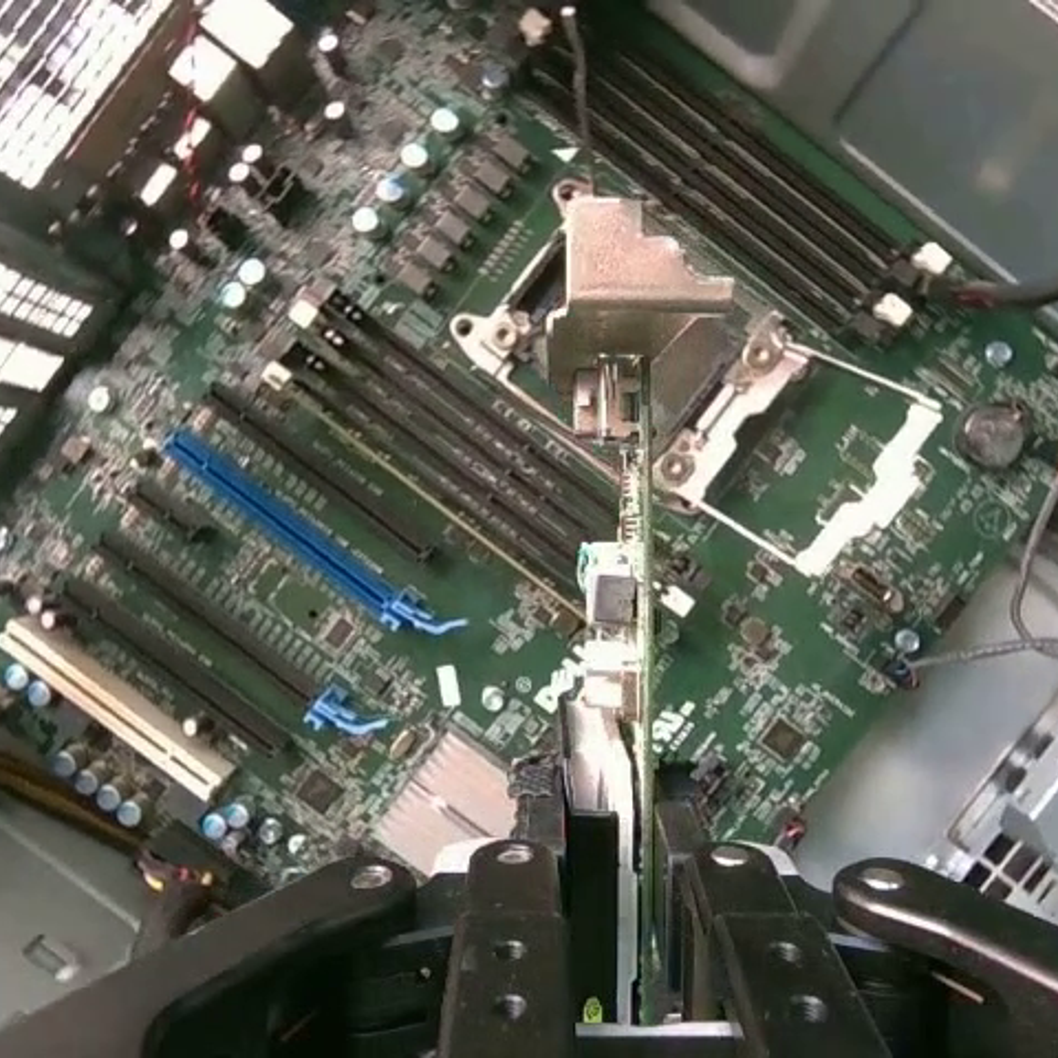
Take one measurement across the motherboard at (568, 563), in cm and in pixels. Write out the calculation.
Physical span ≈ 28.4 cm
Edges: (166, 251), (832, 769)
Span in the image = √((832 - 166)² + (769 - 251)²) = 844 px
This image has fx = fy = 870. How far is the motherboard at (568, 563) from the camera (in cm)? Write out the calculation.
Distance = focal length × physical span / span in the image = 870 × 28.4 / 844 = 29.3 cm
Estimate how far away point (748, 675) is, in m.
0.293
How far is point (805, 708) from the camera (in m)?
0.294
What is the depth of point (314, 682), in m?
0.287
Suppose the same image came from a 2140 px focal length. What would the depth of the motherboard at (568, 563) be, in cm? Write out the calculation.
Distance = focal length × physical span / span in the image = 2140 × 28.4 / 844 = 72.0 cm
